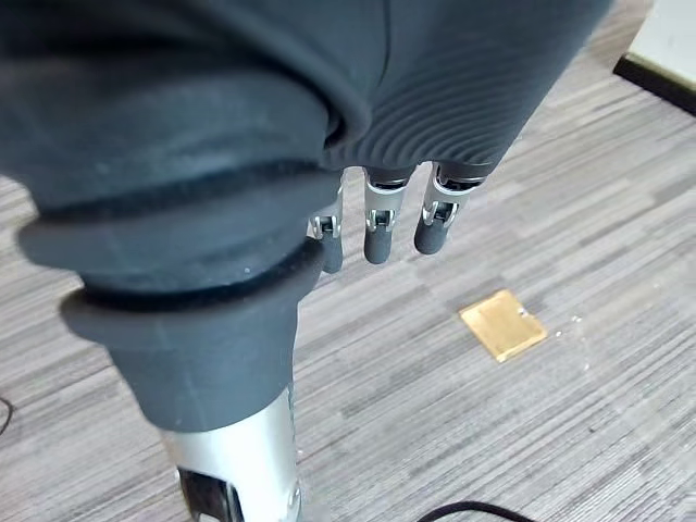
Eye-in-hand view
Input: Would you say the small tan square at (502,324) is behind point (436,498), depth-wise, from the camera's view?
Output: yes
Input: How far does the camera sit from point (58,369) (m)? Just the number.
Output: 0.591
Input: Of point (563,58) and point (392,323), which lies nearer to the camera?
Output: point (563,58)
